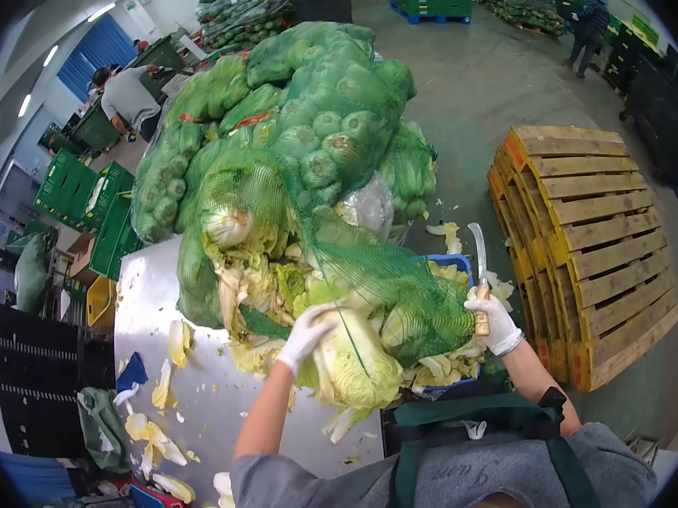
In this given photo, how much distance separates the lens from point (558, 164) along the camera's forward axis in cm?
82.0

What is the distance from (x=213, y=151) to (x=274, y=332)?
0.920 meters

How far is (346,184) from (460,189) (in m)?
1.187

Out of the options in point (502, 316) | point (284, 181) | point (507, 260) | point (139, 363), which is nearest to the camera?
point (502, 316)

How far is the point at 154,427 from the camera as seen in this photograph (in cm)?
60.2

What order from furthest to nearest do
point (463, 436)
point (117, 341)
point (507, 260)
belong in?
point (507, 260), point (117, 341), point (463, 436)

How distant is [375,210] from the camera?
2.521 feet

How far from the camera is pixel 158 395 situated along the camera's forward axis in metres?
0.636

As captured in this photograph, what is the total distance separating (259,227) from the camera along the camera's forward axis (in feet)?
1.885

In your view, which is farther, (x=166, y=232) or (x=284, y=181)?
(x=166, y=232)

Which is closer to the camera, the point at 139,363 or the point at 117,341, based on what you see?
the point at 139,363

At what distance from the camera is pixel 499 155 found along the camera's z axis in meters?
1.141

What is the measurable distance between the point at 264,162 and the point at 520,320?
1.523m

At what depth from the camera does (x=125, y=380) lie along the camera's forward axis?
2.326ft

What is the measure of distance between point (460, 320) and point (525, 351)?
0.131 metres

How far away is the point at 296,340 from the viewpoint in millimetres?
454

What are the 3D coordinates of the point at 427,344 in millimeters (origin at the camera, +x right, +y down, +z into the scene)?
(210, 214, 563)

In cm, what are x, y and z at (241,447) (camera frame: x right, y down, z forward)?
(-15.4, 30.2, 30.3)

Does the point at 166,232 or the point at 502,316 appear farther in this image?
the point at 166,232

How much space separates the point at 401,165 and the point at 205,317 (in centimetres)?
82.5

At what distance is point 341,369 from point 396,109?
0.813 metres

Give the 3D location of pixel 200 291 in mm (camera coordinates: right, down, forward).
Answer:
(-343, 92, 576)

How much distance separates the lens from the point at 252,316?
1.819ft
